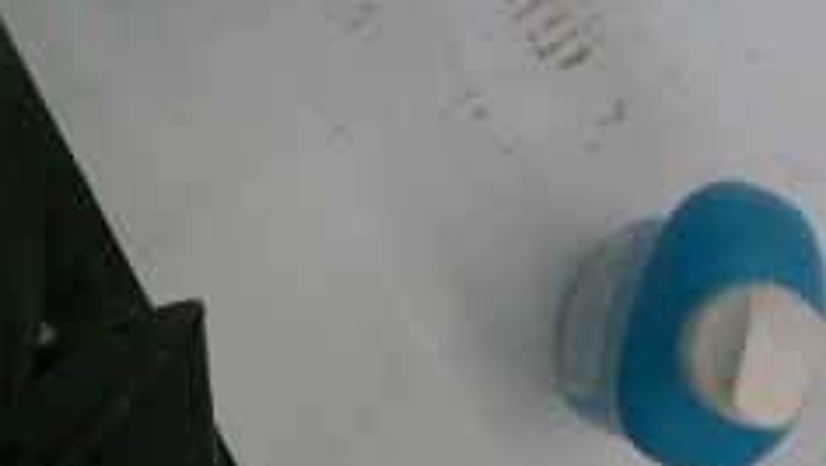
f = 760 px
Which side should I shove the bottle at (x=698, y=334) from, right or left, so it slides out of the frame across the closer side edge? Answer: left
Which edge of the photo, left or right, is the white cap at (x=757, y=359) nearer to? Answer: right
